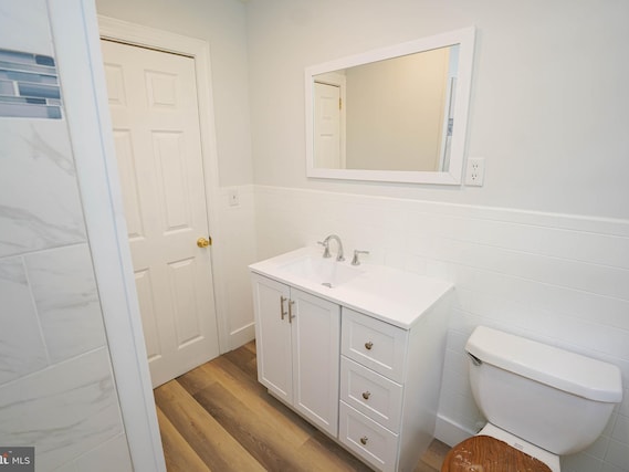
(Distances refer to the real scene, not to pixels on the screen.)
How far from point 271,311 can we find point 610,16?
1.84m

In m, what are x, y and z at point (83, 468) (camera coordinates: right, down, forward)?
(-0.49, 0.49, 0.66)

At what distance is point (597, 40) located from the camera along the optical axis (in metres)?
1.08

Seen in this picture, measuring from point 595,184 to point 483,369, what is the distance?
0.82 meters

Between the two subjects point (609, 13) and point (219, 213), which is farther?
point (219, 213)

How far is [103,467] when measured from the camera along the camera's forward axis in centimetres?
69

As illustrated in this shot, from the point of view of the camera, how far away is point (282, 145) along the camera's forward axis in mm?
2171

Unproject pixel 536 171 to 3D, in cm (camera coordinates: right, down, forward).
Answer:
(89, -26, 125)

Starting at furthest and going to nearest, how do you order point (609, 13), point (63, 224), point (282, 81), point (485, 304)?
point (282, 81), point (485, 304), point (609, 13), point (63, 224)

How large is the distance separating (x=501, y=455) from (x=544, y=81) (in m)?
1.41

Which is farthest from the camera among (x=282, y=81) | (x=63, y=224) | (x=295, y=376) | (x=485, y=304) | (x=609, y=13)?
(x=282, y=81)

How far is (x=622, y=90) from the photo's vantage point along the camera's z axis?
1.07 m

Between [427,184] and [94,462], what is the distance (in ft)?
5.04

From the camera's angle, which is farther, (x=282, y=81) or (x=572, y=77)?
(x=282, y=81)

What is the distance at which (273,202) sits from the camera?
2.32 metres

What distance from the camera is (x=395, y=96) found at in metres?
1.61

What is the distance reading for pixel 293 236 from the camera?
224 cm

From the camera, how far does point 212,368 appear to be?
7.49 feet

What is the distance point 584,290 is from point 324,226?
1303 mm

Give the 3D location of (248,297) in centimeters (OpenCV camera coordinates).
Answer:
(-55, 51, 255)

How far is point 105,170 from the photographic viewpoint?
24.3 inches

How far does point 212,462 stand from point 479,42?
91.1 inches

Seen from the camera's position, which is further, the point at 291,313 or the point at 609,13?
the point at 291,313
